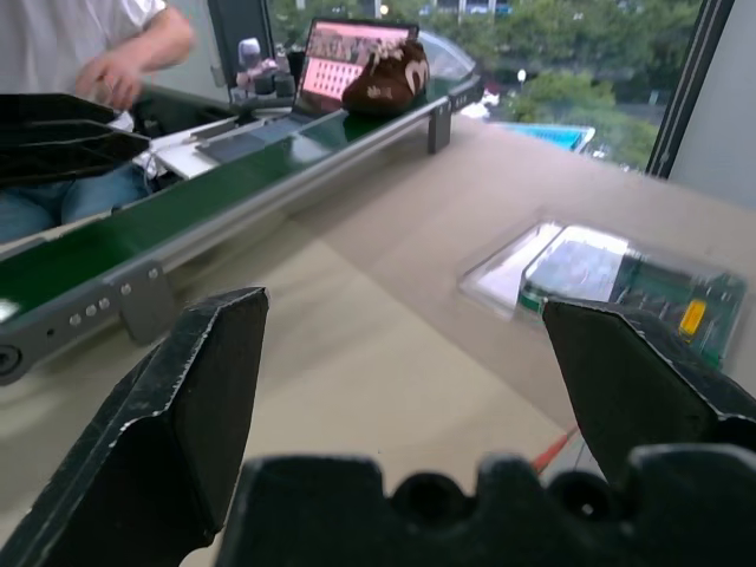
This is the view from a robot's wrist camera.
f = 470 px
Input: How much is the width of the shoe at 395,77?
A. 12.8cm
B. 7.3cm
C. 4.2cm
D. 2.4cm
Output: B
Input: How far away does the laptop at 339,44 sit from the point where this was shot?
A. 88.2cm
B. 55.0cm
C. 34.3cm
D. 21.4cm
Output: A
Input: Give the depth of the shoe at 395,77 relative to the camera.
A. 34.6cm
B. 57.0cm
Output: B
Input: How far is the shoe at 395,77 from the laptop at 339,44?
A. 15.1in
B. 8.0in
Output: A
